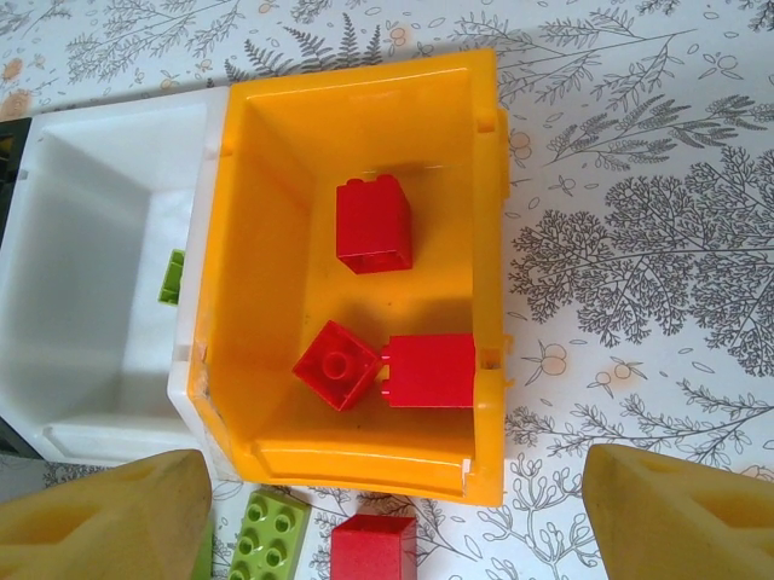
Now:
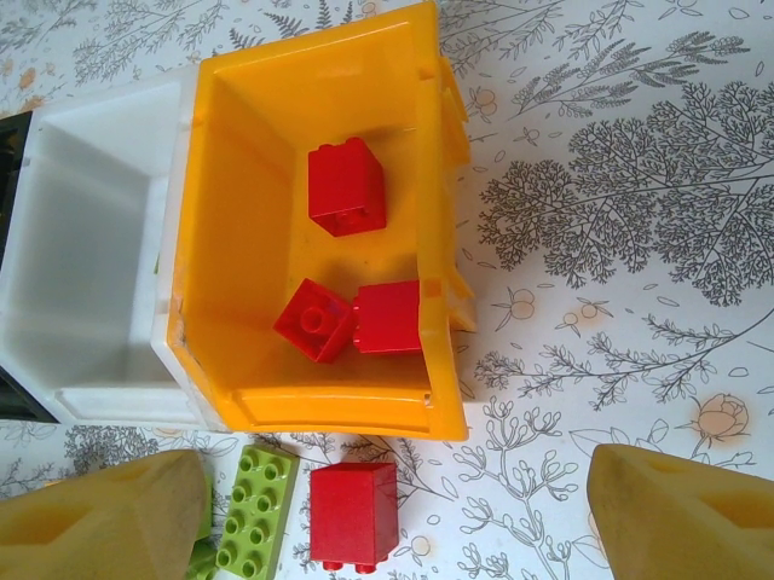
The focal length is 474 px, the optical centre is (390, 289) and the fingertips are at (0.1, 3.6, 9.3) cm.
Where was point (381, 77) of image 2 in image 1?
[425, 118]
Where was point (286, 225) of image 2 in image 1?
[303, 257]
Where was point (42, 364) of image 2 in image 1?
[31, 397]
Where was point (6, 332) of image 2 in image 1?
out of view
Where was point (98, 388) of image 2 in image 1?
[93, 426]
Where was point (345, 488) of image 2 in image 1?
[369, 551]
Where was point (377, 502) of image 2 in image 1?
[402, 566]
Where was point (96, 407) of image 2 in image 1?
[89, 447]
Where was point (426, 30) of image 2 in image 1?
[485, 80]
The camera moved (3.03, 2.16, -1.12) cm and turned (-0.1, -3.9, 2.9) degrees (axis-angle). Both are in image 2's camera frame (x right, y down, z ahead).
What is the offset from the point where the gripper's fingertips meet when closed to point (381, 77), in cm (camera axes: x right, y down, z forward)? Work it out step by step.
In image 1: (425, 118)
Lens distortion: small
Without the rotation = (425, 118) rotated by (0.1, 3.9, -2.9) degrees = (449, 114)
Disparity in x = 449 − 381 = 68 px
Pixels from centre = 449 − 390 = 59 px
Depth = (focal length × move right − pixels from centre × move ahead) / disparity = (474 × 3.03 − 59 × (-1.12)) / 68 = (1436.22 − (-66.08)) / 68 = 1502.3 / 68 = 22.1 cm
Right of the camera = (x − centre x) × depth / focal length = (381 − 390) × 22.1 / 474 = -0.4 cm
Down from the camera = (y − centre y) × depth / focal length = (77 − 289) × 22.1 / 474 = -9.9 cm
Offset = (right, down, depth) − fingertips = (-0.4, -9.9, 22.1) − (0.1, 3.6, 9.3) = (-0.5, -13.5, 12.8) cm
Would closing now pinch that exact spot? no
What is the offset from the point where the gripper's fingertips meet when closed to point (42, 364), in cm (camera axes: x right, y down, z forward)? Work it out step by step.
In image 1: (31, 397)
Lens distortion: small
Without the rotation = (31, 397) rotated by (0.1, 3.9, -2.9) degrees = (85, 408)
Disparity in y = 408 − 364 = 44 px
Pixels from centre = 408 − 289 = 119 px
Depth = (focal length × move down − pixels from centre × move ahead) / disparity = (474 × 2.16 − 119 × (-1.12)) / 44 = (1023.84 − (-133.28)) / 44 = 1157.12 / 44 = 26.3 cm
Right of the camera ≈ -19.5 cm
Down from the camera ≈ 4.2 cm
Offset = (right, down, depth) − fingertips = (-19.5, 4.2, 26.3) − (0.1, 3.6, 9.3) = (-19.6, 0.6, 17.0) cm
Would closing now pinch that exact spot? no
